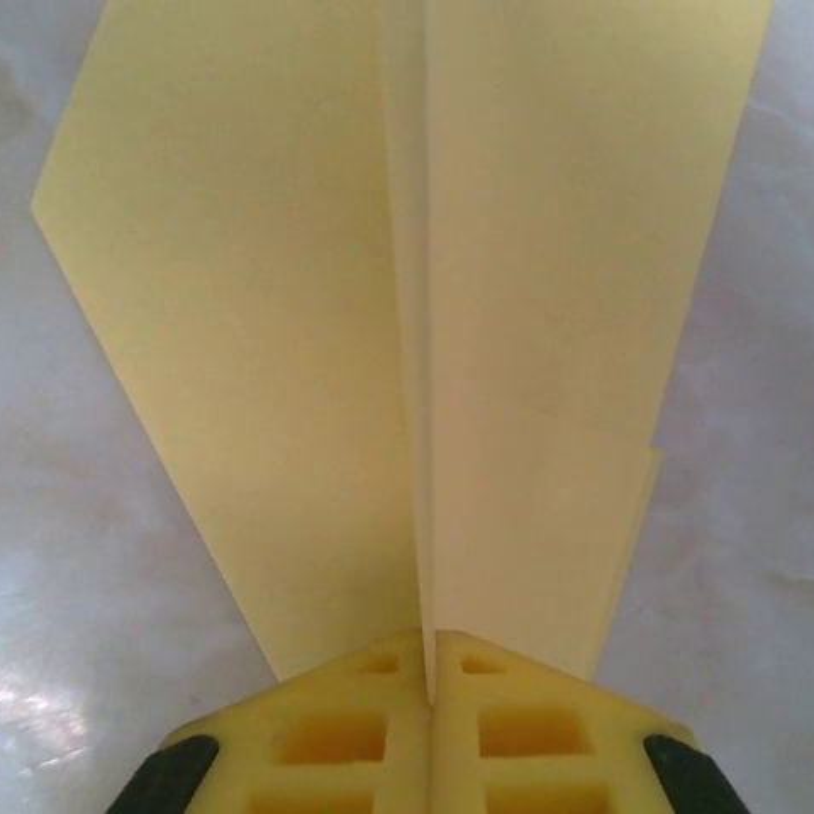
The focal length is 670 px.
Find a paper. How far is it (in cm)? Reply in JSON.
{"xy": [212, 195], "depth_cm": 9.6}
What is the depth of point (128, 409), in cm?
9.2
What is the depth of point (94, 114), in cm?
9.2
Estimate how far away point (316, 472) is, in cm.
9.8
